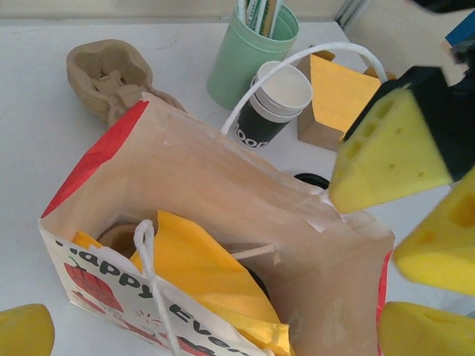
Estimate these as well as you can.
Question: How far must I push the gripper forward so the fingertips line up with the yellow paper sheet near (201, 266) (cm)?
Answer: That'd be 19.9 cm.

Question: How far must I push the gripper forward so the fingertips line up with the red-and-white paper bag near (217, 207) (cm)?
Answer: That'd be 21.1 cm.

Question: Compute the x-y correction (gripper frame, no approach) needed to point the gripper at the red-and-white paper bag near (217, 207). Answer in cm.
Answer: Shift 0.5 cm to the right and 7.3 cm down.

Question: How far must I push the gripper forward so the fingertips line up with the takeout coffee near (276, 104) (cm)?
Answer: That'd be 39.4 cm.

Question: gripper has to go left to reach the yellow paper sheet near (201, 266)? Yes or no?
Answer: Yes

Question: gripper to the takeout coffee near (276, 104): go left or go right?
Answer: right

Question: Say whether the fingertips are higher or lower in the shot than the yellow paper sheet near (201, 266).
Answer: In the shot, the fingertips appear lower than the yellow paper sheet near (201, 266).

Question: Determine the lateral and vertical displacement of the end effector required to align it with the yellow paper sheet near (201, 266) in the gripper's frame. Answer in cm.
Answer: The in-plane displacement from the gripper axis to the yellow paper sheet near (201, 266) amounts to 1.2 cm to the left and 13.3 cm down.

